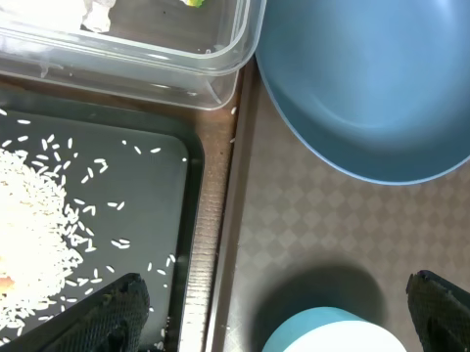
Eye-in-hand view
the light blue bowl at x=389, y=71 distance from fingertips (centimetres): 22.6
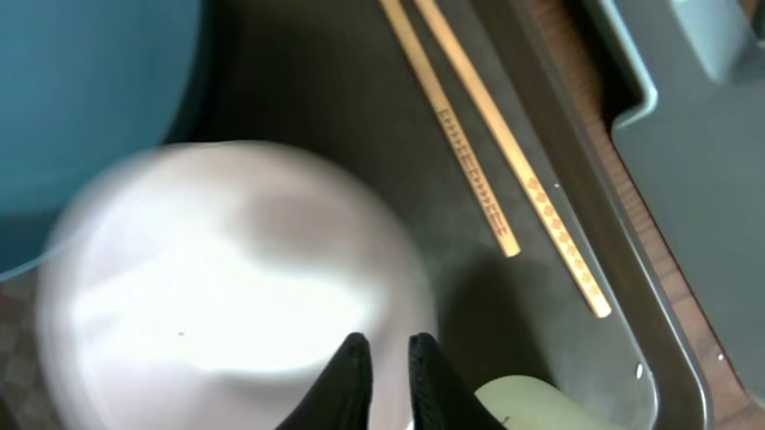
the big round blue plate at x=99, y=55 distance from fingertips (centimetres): 18.6
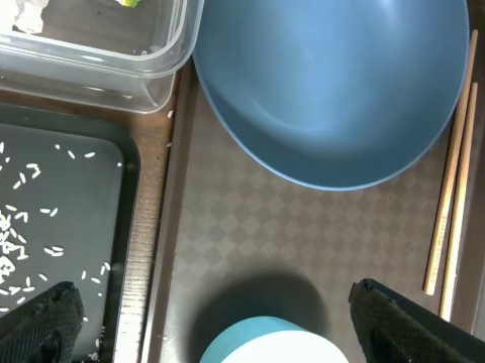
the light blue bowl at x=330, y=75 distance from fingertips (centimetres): 22.6
